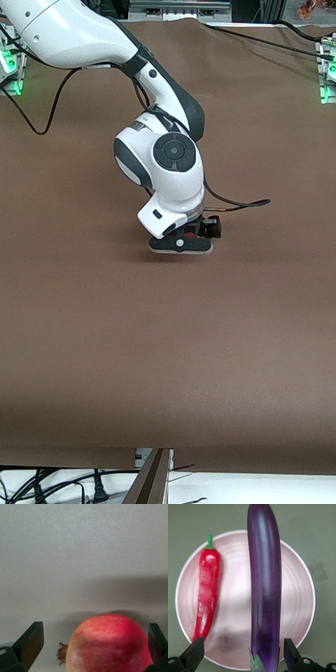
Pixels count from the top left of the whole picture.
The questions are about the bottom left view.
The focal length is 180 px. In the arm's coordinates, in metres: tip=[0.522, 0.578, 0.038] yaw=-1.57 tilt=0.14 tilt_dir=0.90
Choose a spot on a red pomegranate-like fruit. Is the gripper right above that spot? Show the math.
Red pomegranate-like fruit: pixel (107, 644)
Where the gripper would land: (97, 627)
Offset right in the image ≈ 0.011 m
Offset up in the image ≈ -0.011 m
Image right, in the arm's axes = (cos(yaw), sin(yaw)) = (cos(-1.57), sin(-1.57)) = (0.001, -1.000)
Image up, in the arm's axes = (-sin(yaw), cos(yaw)) = (1.000, 0.001)
Move = offset right × image right + offset up × image up = 0.011 × (0.001, -1.000) + (-0.011) × (1.000, 0.001) = (-0.011, -0.011) m
New position = tip + move = (0.522, 0.578) + (-0.011, -0.011) = (0.511, 0.567) m
Distance to move = √((-0.011)² + (-0.011)²) = 0.016 m
Lined up (within 0.02 m)? 0.016 < 0.02, so yes
